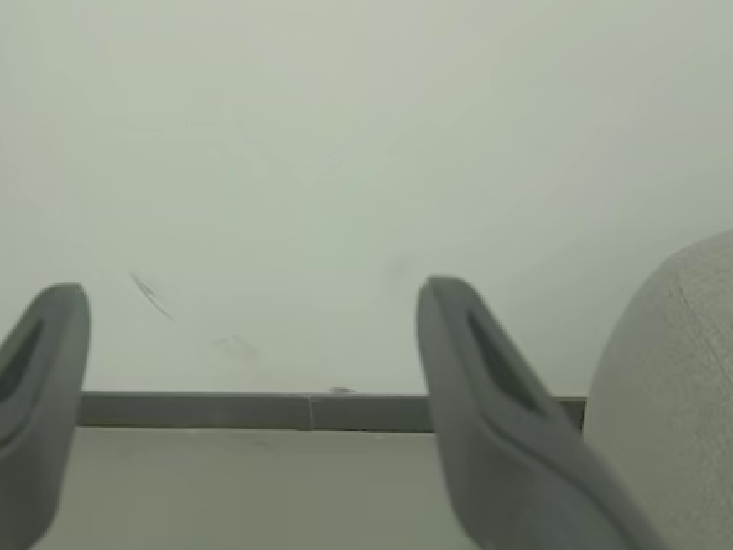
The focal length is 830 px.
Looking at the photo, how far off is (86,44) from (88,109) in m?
0.062

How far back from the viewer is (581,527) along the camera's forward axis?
0.078m

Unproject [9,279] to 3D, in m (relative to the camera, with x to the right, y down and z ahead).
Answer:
(-0.394, 0.002, 0.876)

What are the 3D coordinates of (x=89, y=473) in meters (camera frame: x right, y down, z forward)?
(-0.307, 0.223, 0.884)

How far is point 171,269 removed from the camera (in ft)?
2.826

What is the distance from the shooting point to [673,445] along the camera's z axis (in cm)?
43.8

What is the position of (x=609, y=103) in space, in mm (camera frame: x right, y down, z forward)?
(200, -143, 760)

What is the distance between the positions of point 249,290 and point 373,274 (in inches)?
5.13

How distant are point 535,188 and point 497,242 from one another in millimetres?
61

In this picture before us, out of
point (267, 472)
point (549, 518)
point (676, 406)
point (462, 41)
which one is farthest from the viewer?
point (267, 472)

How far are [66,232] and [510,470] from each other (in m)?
0.835

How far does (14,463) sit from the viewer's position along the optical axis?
0.261 ft

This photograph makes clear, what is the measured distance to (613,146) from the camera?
776 millimetres

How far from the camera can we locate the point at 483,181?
79.9 cm

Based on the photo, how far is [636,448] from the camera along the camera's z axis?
47.9 cm

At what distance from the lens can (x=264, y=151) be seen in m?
0.800

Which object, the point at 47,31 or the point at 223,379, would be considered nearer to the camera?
the point at 47,31

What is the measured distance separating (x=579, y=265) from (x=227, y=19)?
15.62 inches

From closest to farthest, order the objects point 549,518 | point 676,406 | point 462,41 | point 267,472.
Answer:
1. point 549,518
2. point 676,406
3. point 462,41
4. point 267,472

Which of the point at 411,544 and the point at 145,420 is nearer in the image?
the point at 411,544

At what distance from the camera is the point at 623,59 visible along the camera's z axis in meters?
0.742

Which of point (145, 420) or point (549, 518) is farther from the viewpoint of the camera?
point (145, 420)

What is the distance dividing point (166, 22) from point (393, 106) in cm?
21.7
